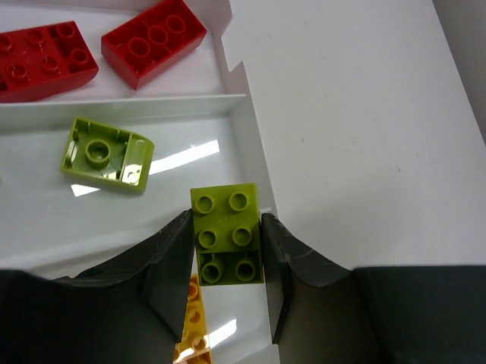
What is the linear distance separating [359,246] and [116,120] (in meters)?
0.228

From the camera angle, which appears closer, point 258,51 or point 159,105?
point 159,105

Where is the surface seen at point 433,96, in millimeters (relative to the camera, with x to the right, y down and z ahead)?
(229, -109, 356)

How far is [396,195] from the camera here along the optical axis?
30.5 cm

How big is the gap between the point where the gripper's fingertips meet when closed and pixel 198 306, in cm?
6.9

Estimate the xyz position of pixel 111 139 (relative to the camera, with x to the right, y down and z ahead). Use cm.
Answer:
(-7.8, -2.7, 17.2)

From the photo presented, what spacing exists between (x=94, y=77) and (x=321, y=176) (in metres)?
0.190

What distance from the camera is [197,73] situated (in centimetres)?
22.2

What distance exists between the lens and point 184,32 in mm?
200

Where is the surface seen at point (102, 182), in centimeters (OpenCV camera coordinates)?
(-8.1, -0.2, 16.8)

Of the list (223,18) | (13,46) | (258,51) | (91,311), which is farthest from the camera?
(258,51)

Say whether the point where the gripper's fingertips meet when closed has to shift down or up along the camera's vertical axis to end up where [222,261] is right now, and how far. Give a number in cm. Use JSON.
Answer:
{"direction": "down", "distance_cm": 2.0}

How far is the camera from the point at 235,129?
22.3cm

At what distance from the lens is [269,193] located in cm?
20.0

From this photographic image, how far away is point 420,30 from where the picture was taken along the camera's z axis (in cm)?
36.4

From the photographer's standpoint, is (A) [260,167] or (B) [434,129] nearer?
(A) [260,167]

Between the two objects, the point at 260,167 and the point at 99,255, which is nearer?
the point at 99,255

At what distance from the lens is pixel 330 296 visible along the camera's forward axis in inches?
1.75

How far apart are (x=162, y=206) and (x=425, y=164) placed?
293 mm

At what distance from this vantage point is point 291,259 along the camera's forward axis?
86 mm

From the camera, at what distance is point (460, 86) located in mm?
386

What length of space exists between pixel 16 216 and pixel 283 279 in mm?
160

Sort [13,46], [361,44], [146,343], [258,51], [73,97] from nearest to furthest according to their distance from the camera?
[146,343]
[13,46]
[73,97]
[258,51]
[361,44]

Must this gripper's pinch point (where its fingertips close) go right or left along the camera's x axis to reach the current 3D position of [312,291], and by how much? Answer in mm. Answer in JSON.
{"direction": "right", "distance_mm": 18}

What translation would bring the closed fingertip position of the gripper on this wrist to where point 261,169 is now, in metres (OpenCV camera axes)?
(0.017, -0.028, 0.054)

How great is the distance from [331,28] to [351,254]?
224 mm

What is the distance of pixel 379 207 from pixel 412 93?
5.86 inches
